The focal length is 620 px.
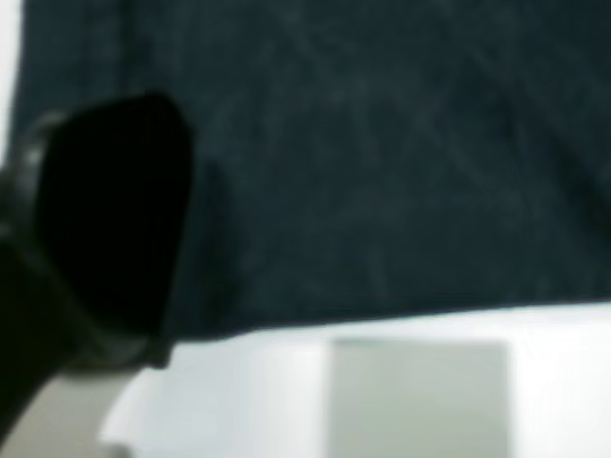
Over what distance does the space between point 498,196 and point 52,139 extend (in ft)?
0.223

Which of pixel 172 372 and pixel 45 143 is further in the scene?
pixel 172 372

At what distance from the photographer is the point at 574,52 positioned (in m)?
0.104

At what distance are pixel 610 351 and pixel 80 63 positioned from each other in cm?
11.6

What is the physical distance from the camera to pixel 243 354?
12.7cm

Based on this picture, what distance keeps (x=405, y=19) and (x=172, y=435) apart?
0.312ft

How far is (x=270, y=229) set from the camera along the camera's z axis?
115 mm

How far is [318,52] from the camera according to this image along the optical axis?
11.8 centimetres

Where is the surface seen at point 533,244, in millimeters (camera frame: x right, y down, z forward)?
(39, 3, 101)

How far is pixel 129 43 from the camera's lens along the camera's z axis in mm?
127

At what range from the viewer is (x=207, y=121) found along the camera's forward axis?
0.396 feet

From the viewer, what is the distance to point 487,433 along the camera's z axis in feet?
0.381

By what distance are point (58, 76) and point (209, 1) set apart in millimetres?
32

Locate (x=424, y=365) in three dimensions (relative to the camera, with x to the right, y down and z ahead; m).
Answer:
(0.023, 0.027, 0.119)

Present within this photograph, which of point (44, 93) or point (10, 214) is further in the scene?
point (44, 93)

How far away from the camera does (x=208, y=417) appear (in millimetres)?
133

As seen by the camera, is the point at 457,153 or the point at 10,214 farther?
the point at 457,153

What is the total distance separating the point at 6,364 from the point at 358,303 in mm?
54

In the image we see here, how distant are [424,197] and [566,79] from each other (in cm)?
3.4

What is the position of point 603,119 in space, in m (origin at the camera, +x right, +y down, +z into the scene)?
(0.053, -0.019, 0.100)

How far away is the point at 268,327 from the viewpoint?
0.389ft
